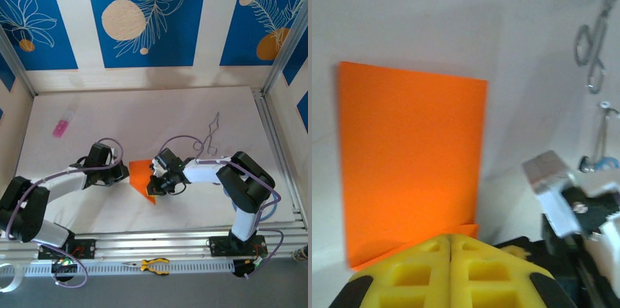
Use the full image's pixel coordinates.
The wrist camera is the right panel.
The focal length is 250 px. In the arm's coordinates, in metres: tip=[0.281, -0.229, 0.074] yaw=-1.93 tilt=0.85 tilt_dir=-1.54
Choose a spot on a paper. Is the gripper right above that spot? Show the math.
Paper: at (410, 161)
Going straight down, the gripper lands at: (370, 208)
Gap right in the image ≈ 0.026 m
Gap up in the image ≈ 0.022 m
Image right, in the arm's axes = (cos(yaw), sin(yaw)) = (cos(-1.93), sin(-1.93)) = (-0.352, -0.936)
Image up, in the arm's axes = (-sin(yaw), cos(yaw)) = (0.936, -0.352)
Move = gap right × image right + gap up × image up = 0.026 × (-0.352, -0.936) + 0.022 × (0.936, -0.352) = (0.011, -0.032) m
Goal = tip + move = (0.281, -0.229) + (0.011, -0.032) = (0.292, -0.261) m
Length of the move = √(0.011² + (-0.032)²) = 0.034 m
Lined up (within 0.02 m)? 0.034 ≥ 0.02, so no
